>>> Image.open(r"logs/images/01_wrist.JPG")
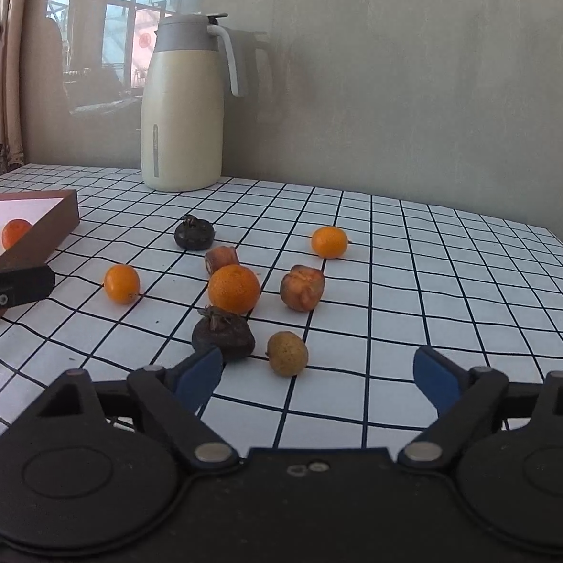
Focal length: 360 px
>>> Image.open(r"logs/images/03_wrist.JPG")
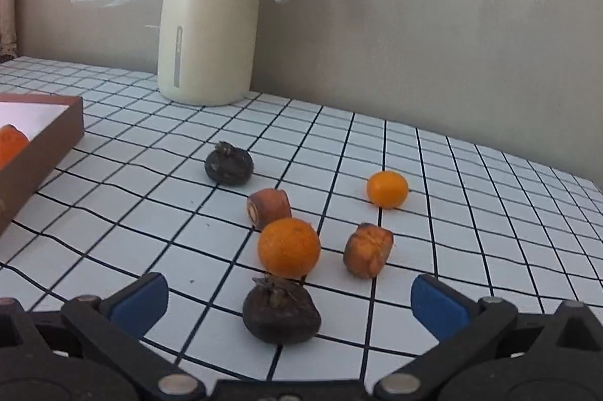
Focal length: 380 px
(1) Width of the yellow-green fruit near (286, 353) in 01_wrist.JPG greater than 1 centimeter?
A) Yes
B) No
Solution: A)
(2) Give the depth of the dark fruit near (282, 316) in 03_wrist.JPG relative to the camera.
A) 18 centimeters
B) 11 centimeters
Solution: A)
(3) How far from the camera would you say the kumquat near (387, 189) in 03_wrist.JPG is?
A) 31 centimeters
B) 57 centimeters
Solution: A)
